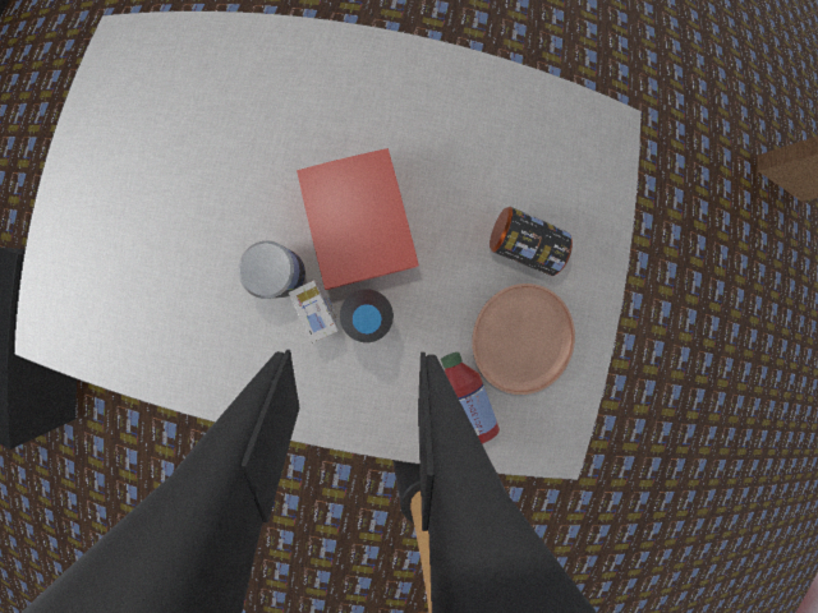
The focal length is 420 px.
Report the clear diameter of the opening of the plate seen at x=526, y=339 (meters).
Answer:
0.169
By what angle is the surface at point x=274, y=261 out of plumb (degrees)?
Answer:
90
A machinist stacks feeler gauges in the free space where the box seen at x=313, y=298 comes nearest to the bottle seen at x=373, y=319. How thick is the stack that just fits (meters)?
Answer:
0.010
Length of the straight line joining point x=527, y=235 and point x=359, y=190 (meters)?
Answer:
0.243
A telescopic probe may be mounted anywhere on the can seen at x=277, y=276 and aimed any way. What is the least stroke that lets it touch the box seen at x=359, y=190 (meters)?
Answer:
0.026
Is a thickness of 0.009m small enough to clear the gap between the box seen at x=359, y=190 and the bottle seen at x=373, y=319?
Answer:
Yes.
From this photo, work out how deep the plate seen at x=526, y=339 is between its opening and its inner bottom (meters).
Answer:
0.011
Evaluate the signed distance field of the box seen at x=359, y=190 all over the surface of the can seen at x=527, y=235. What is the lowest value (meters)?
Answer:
0.115
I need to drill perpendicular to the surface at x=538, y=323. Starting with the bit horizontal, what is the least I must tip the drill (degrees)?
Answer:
90
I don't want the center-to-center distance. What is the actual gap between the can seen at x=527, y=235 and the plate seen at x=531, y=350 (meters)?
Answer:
0.021
